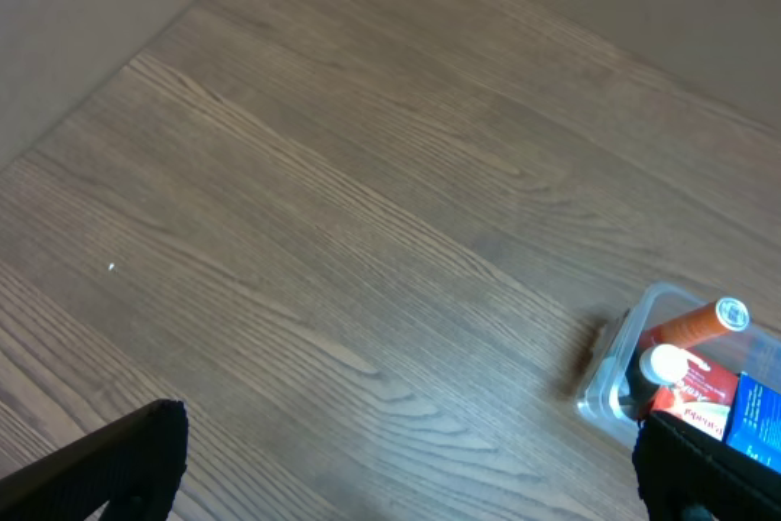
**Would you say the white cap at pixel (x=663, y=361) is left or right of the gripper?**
That's right.

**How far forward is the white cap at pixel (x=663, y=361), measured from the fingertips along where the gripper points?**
Approximately 229mm.

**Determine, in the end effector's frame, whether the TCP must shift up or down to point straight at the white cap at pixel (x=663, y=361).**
It's down.

